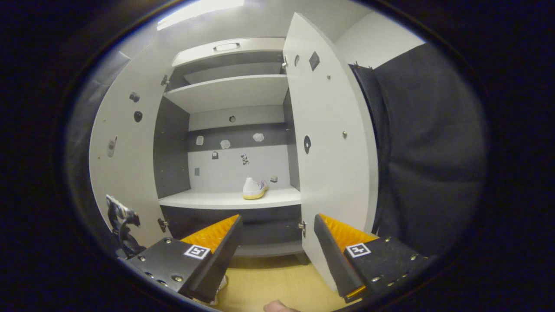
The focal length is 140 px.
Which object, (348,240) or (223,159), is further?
(223,159)

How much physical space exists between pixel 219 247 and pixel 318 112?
247mm

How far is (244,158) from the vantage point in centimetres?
64.6

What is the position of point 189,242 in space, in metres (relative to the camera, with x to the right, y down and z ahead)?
(-0.069, 0.073, 0.073)

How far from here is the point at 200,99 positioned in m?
0.475

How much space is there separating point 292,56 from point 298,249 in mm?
708

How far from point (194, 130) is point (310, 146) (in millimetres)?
610

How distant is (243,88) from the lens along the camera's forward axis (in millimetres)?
469

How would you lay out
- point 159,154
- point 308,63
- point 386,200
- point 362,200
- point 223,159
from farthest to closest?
point 386,200, point 223,159, point 159,154, point 308,63, point 362,200

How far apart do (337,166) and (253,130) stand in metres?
0.540

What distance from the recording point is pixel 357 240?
0.078 metres

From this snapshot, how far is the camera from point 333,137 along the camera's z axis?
0.186m

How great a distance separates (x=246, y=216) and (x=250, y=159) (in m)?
0.322

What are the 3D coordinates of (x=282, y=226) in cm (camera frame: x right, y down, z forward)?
(2.0, 37.0, 59.8)

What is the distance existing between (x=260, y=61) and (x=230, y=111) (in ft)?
1.044

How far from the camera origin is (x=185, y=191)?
0.537 meters

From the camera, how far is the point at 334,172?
0.190 metres

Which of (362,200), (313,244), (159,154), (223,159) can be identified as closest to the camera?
(362,200)

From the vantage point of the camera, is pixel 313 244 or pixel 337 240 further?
pixel 313 244

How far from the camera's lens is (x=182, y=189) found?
532mm

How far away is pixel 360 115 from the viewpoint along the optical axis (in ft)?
0.399

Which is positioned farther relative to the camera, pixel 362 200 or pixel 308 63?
pixel 308 63

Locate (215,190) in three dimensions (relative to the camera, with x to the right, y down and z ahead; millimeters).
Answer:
(-287, 165, 577)
